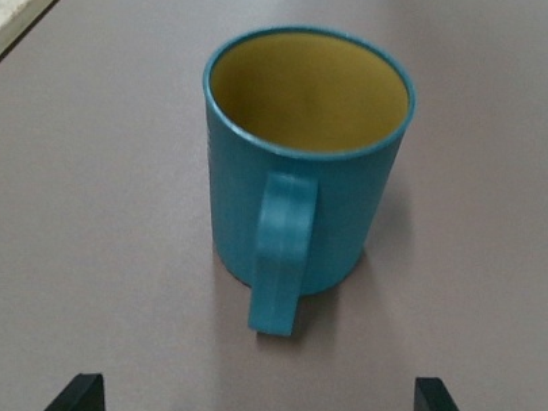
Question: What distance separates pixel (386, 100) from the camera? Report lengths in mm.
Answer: 212 millimetres.

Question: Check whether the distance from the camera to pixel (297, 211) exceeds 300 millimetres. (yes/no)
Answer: No.

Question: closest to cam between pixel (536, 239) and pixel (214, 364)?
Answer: Pixel (214, 364).

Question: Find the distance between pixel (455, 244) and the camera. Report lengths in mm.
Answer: 268 millimetres.

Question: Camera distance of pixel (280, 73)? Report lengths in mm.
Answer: 229 millimetres.

